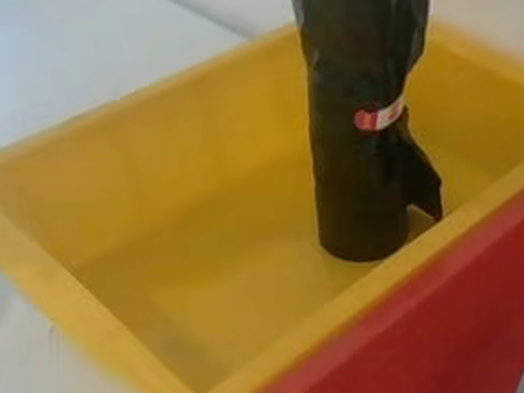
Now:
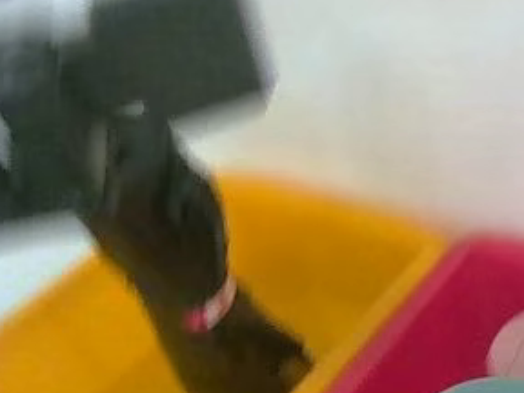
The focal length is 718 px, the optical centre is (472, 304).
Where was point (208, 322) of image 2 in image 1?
[378, 123]
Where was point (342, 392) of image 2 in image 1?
[501, 224]
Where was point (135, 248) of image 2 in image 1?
[344, 24]
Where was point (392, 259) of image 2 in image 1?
out of view
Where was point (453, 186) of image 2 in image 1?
out of view
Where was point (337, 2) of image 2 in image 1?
out of view
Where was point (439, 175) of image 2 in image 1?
out of view
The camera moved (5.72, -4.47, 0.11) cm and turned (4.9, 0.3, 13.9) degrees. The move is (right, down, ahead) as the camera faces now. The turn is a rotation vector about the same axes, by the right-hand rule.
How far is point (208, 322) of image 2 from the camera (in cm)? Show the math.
Match in image 1: (378, 123)
Lens distortion: small
Without the rotation = (378, 123) rotated by (-4.9, -0.3, -13.9) degrees = (343, 214)
Parallax in x = 343 − 208 = 135 px
Pixels from centre = 343 − 472 = -129 px
Depth = (focal length × move right − pixels from centre × move ahead) / parallax = (718 × 5.72 − (-129) × 0.11) / 135 = (4106.96 − (-14.19)) / 135 = 4121.15 / 135 = 30.5 cm
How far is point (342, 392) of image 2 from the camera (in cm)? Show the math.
Match in image 1: (501, 224)
Lens distortion: small
Without the rotation = (501, 224) rotated by (-4.9, -0.3, -13.9) degrees = (485, 281)
Parallax in x = 485 − 342 = 143 px
Pixels from centre = 485 − 472 = 13 px
Depth = (focal length × move right − pixels from centre × move ahead) / parallax = (718 × 5.72 − 13 × 0.11) / 143 = (4106.96 − 1.43) / 143 = 4105.53 / 143 = 28.7 cm
